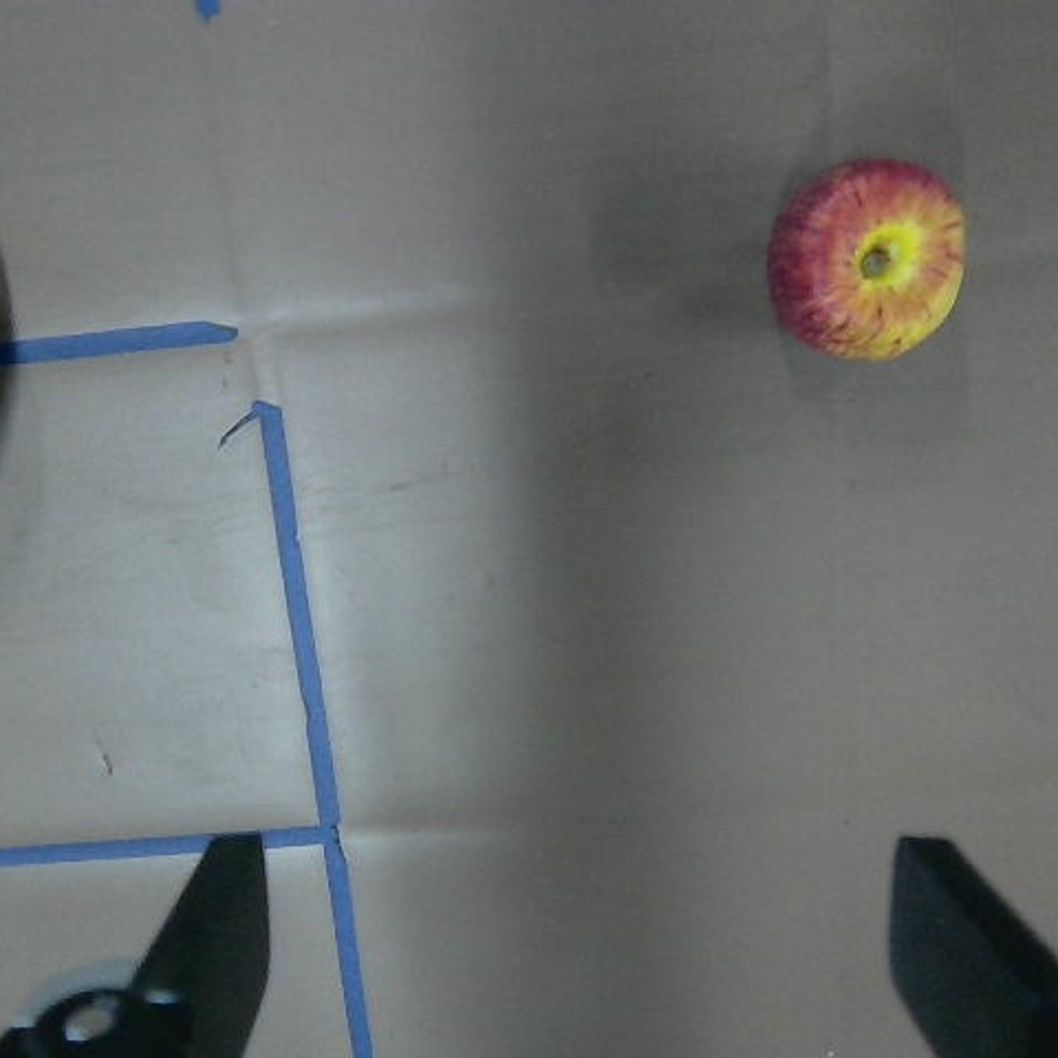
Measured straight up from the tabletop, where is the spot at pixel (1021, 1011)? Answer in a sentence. It's 0.334 metres up.
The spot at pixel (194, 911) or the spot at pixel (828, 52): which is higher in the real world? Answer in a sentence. The spot at pixel (194, 911) is higher.
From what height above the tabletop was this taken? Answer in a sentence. It's 0.424 metres up.
